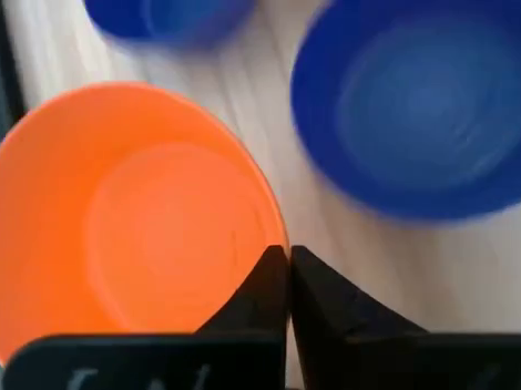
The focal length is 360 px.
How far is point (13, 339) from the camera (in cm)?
12.5
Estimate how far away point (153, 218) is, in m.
0.146
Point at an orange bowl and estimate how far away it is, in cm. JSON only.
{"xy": [126, 222], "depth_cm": 14.9}
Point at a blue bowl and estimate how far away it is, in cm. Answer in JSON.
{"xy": [132, 26], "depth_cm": 24.7}
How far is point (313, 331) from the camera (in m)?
0.077
